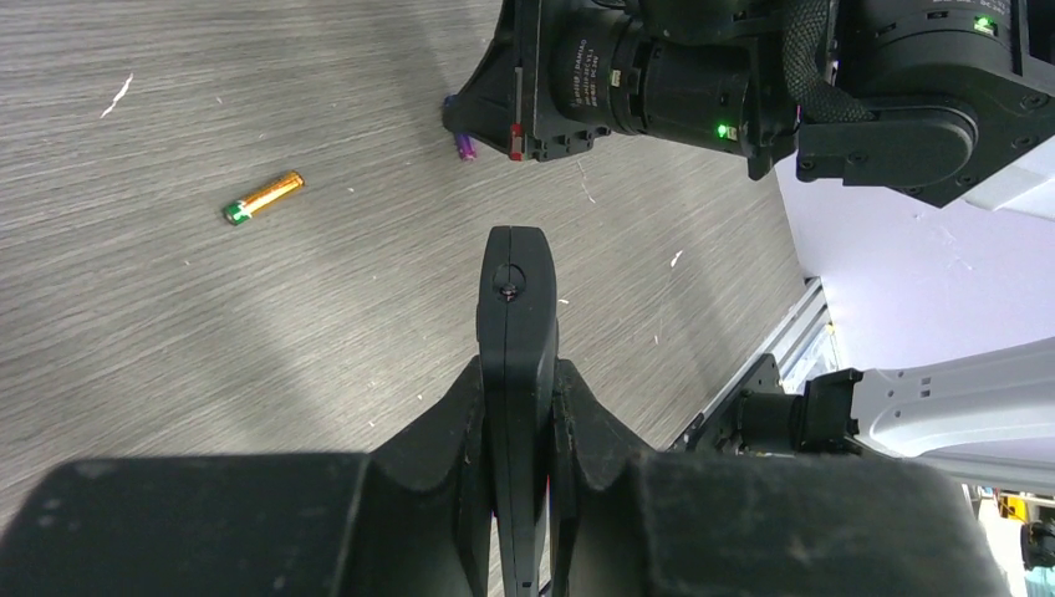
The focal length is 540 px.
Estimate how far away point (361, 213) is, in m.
0.319
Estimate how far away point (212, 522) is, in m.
0.031
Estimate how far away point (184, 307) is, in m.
0.255
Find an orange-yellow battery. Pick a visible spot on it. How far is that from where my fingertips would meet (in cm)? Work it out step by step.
Where the fingertips would meet: at (516, 366), depth ≈ 14.9 cm
Orange-yellow battery: at (246, 205), depth ≈ 26.9 cm
Ahead = object depth - fingertip depth = 26.9 - 14.9 = 12.0 cm
Right of the fingertips ≈ -13.8 cm
Down from the fingertips ≈ -6.6 cm
Total distance = √(ahead² + right² + down²) = √(12.0² + (-13.8)² + (-6.6)²) = 19.4 cm
